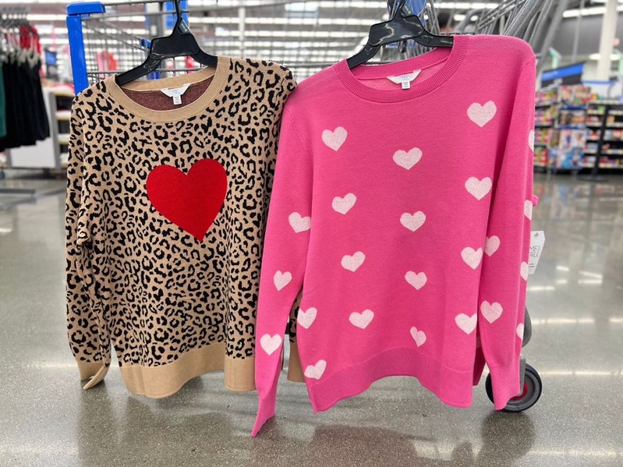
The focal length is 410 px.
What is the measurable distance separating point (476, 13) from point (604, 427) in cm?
137

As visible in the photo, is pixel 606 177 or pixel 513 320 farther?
pixel 606 177

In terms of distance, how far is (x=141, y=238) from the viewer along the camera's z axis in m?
0.97

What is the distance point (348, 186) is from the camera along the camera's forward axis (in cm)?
88

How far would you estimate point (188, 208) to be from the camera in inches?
38.1

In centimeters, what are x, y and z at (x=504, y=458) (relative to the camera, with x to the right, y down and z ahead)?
(47, 55, 100)

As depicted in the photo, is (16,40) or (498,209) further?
(16,40)

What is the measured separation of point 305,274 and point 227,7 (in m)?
1.42

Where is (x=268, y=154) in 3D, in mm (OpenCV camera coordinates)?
(-96, -177, 921)

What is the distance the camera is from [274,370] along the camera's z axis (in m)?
0.94

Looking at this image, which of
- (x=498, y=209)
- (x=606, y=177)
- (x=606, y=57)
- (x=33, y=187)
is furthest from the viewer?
(x=606, y=57)

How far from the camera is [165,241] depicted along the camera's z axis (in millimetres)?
970

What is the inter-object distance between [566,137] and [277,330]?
8.13 m

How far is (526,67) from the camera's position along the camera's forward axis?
78 cm

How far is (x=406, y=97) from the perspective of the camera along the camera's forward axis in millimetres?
826

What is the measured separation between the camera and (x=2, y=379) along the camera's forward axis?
1295mm

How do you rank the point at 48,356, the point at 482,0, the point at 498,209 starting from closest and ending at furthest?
1. the point at 498,209
2. the point at 48,356
3. the point at 482,0

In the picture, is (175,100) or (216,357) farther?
(216,357)

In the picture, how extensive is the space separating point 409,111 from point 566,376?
1100 millimetres

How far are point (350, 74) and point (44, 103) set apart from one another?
14.5 feet

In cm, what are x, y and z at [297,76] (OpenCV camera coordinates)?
(-7, -81, 211)

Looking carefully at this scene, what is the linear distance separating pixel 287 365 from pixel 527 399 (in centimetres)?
76

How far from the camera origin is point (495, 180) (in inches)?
33.9
